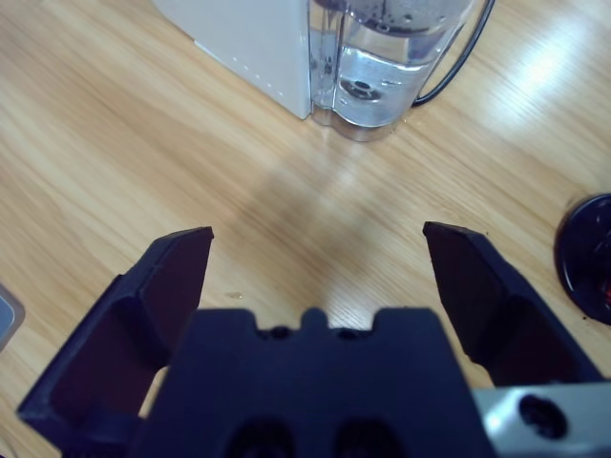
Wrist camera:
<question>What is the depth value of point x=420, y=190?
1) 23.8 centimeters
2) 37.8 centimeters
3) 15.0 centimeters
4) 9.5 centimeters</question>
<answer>1</answer>
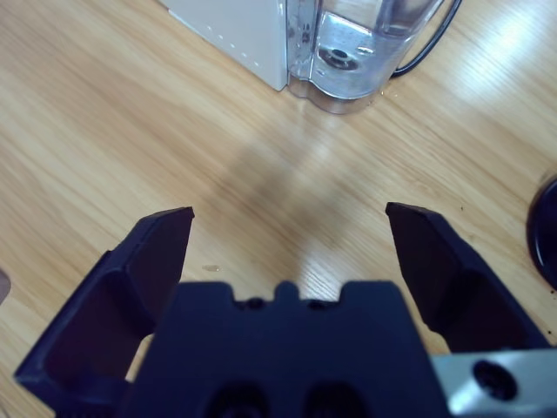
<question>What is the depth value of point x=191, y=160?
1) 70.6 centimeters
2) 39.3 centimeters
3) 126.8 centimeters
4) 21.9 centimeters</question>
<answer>4</answer>
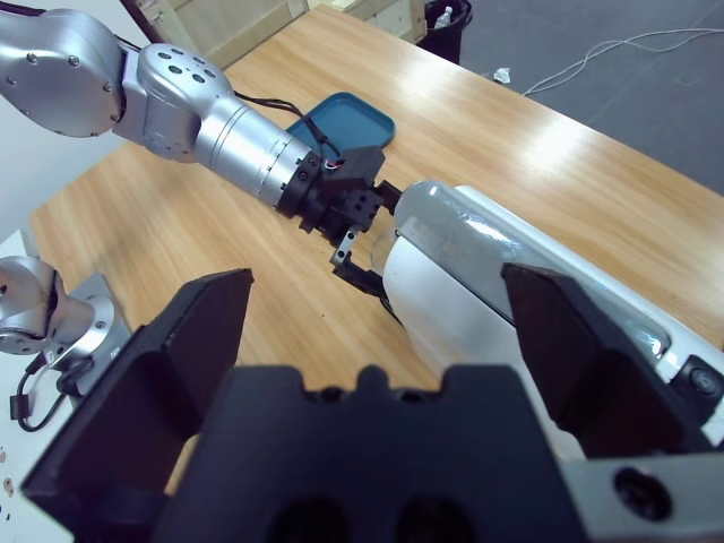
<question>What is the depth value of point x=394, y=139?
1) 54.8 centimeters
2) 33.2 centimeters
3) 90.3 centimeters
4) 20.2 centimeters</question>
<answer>1</answer>
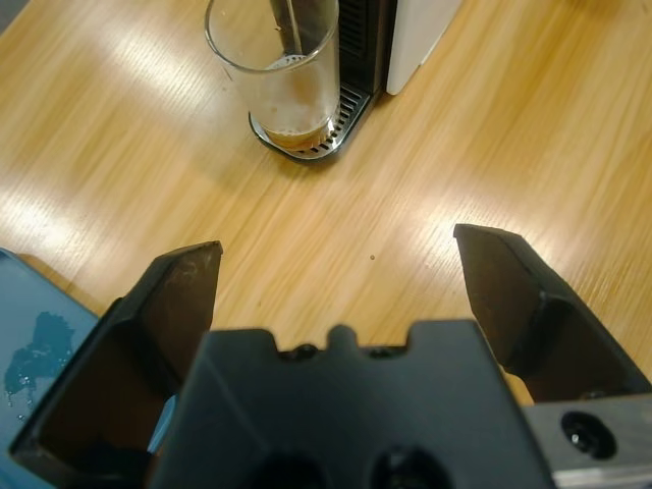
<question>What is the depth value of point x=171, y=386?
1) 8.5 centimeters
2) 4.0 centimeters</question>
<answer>1</answer>
